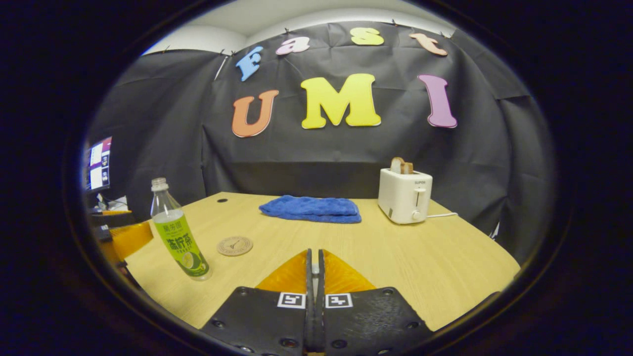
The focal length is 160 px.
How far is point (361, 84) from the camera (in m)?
0.561
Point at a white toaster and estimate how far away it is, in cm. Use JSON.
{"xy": [405, 188], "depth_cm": 39.8}
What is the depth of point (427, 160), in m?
0.554
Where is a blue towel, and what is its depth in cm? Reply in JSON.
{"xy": [328, 209], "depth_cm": 52.4}
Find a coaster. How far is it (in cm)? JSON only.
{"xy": [234, 246], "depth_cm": 31.4}
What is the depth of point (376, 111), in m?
0.575
